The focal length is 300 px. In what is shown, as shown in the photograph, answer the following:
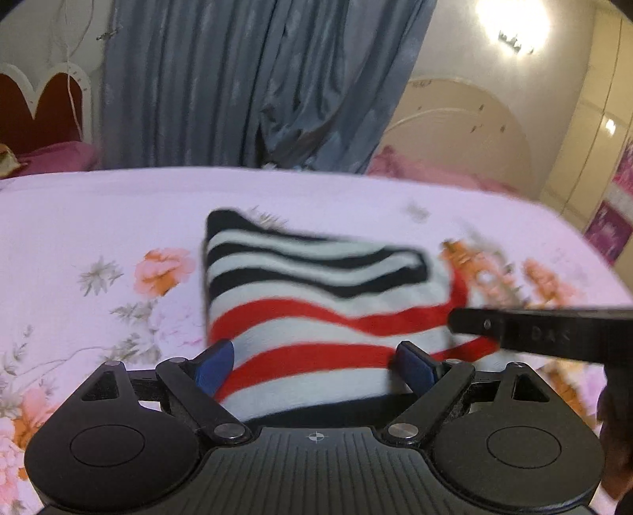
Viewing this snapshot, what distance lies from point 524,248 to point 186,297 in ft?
1.698

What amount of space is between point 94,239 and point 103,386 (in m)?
0.236

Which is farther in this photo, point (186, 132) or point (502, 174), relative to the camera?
point (502, 174)

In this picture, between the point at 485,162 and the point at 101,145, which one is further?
the point at 485,162

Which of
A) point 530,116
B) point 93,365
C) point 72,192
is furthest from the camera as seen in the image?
point 530,116

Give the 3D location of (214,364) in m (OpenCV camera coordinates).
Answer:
(-0.043, 0.039, 0.117)

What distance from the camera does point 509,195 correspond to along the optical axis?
5.444 ft

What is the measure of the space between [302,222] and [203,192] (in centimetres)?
13.2

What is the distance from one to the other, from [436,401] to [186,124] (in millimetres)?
1404

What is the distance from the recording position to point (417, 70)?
1188 millimetres

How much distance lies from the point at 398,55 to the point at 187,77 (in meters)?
0.934

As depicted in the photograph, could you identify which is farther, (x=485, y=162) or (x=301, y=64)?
(x=485, y=162)

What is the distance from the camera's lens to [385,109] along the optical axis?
1175mm

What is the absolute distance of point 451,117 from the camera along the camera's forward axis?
54.36 inches

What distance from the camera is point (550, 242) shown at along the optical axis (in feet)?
1.568

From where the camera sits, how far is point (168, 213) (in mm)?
296

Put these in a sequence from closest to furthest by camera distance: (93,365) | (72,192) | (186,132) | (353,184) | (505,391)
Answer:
1. (505,391)
2. (93,365)
3. (72,192)
4. (353,184)
5. (186,132)

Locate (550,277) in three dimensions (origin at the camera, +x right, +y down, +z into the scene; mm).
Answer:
(396, 9, 379)

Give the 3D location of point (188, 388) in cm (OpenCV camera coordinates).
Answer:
(-3.8, 3.5, 7.9)

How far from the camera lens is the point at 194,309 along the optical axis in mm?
210

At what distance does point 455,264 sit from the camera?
1.144ft

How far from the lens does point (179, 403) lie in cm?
7.2

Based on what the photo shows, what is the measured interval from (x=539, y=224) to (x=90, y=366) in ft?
2.589
